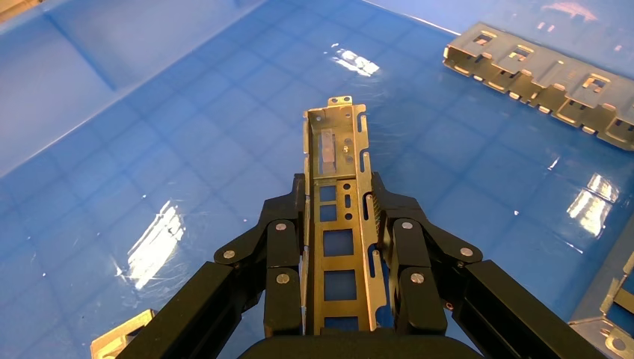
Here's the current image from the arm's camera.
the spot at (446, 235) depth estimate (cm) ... 11.7
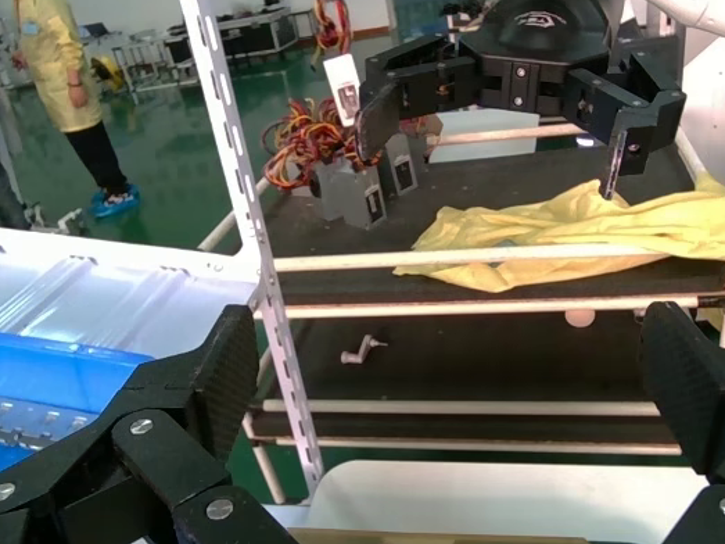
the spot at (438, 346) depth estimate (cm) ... 168.8
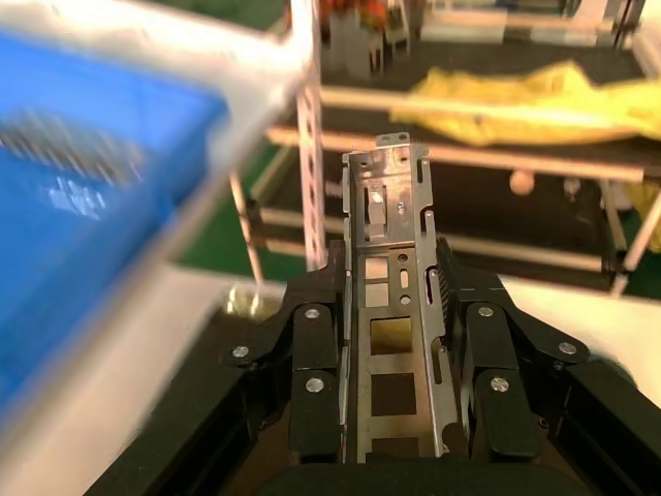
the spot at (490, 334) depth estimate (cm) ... 10.7
